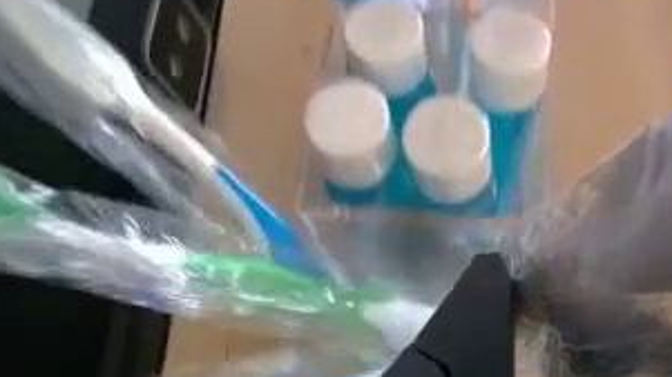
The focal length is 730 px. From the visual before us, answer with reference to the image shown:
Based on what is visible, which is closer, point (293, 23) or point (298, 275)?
point (298, 275)

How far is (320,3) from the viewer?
0.327 meters

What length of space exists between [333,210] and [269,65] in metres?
0.130

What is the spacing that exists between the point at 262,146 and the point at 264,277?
0.423ft

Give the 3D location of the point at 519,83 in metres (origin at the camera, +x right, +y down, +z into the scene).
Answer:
(0.050, -0.029, 0.192)

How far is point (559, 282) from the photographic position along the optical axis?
0.089 m

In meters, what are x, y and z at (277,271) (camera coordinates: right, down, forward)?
(-0.013, 0.020, 0.181)

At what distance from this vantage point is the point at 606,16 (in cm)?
29.8

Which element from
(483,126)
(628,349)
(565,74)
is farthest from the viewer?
(565,74)

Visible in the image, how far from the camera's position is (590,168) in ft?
0.885

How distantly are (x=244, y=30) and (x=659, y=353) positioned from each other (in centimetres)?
28.2

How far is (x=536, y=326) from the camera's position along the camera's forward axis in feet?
0.305

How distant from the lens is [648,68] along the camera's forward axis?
284mm

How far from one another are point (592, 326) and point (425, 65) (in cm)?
14.0

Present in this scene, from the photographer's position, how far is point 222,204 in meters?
0.174

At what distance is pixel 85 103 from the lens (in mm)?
156

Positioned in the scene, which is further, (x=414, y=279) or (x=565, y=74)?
(x=565, y=74)
